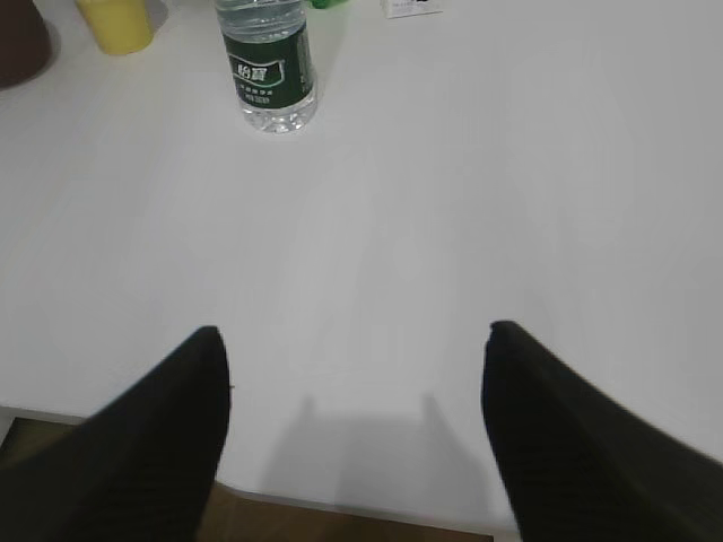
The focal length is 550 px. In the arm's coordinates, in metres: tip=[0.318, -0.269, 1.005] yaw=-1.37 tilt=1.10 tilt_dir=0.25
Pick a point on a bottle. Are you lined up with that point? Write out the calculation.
Bottle: pixel (264, 31)
Spot straight below the gripper: (390, 539)
Error right in the image ≈ -0.063 m
Error up in the image ≈ 0.276 m
Image right, in the arm's axes = (cos(yaw), sin(yaw)) = (cos(-1.37), sin(-1.37)) = (0.199, -0.980)
Image up, in the arm's axes = (-sin(yaw), cos(yaw)) = (0.980, 0.199)
Move = error right · image right + error up · image up = -0.063 · (0.199, -0.980) + 0.276 · (0.980, 0.199) = (0.258, 0.117) m
Goal = tip + move = (0.318, -0.269) + (0.258, 0.117) = (0.576, -0.152) m
Length of the move = √(0.258² + 0.117²) = 0.283 m
Lined up (within 0.02 m)? 0.283 ≥ 0.02, so no
